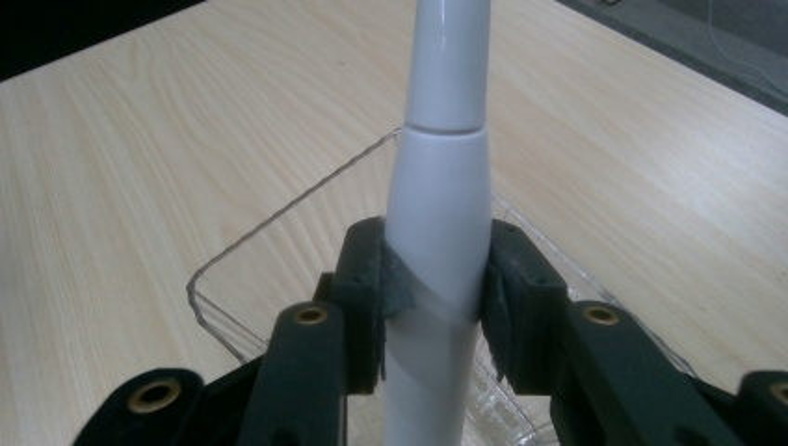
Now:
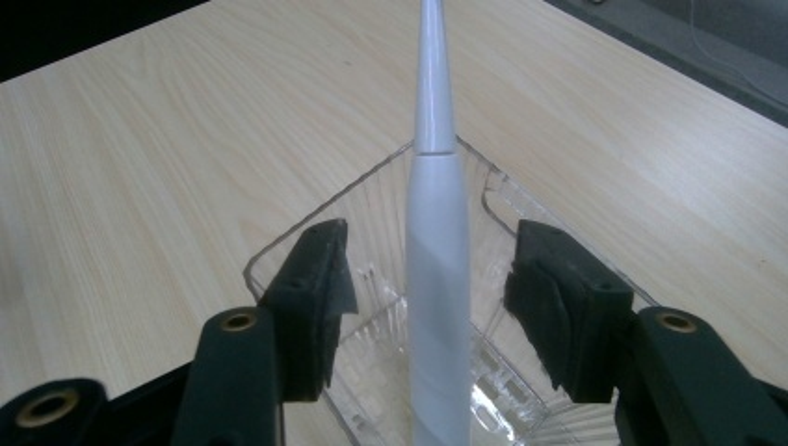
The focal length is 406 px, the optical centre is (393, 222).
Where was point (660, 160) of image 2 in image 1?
[669, 163]
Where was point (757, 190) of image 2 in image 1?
[777, 195]
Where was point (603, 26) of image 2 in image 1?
[616, 27]
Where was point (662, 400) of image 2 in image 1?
on the gripper
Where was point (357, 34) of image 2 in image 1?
[352, 33]
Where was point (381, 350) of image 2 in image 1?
hidden
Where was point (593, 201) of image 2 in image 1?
[595, 207]
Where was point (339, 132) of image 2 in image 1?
[328, 134]
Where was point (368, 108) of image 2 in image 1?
[360, 109]
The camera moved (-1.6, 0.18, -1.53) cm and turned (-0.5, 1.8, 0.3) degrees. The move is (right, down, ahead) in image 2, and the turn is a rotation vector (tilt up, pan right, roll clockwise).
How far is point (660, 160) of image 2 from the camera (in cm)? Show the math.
Same point in image 1: (669, 163)
Lens distortion: small
With the camera's turn undone = (669, 163) rotated by (0.5, -1.8, -0.3) degrees = (651, 159)
Shift in x = 651 - 660 = -9 px, too small to triangulate
Estimated depth ≈ 28.5 cm
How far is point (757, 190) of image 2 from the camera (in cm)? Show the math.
Same point in image 1: (777, 195)
Lens distortion: small
With the camera's turn undone = (777, 195) rotated by (0.5, -1.8, -0.3) degrees = (754, 190)
Shift in x = 754 - 757 = -3 px, too small to triangulate
Estimated depth ≈ 26.8 cm
